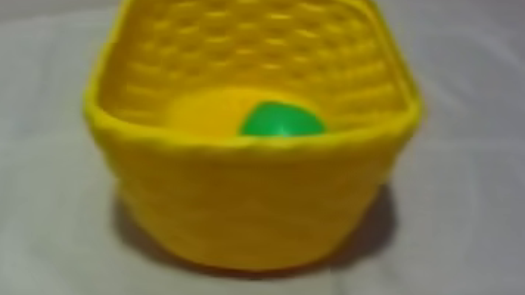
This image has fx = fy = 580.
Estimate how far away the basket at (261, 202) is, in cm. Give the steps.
Real span ≈ 16.7 cm
Opposite edges: (85, 114), (418, 127)
Apparent span = √((418 - 85)² + (127 - 114)²) = 333 px
Depth = focal length × real span / apparent span = 580 × 16.7 / 333 = 29.1 cm
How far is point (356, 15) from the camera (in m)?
0.378
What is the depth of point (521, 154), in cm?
40.4
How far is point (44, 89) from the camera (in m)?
0.487
